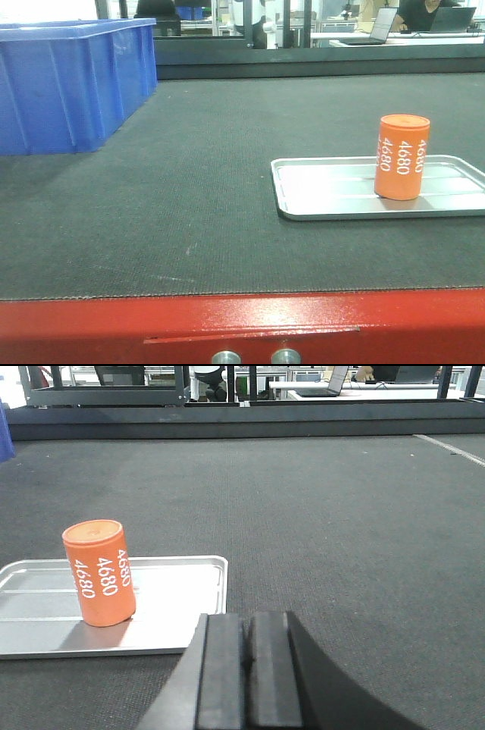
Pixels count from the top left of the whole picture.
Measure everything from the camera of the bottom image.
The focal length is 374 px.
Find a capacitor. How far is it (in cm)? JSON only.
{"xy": [99, 573], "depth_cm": 29.9}
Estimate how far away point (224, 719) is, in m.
0.073
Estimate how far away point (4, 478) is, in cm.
70.8
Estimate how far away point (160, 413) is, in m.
0.987
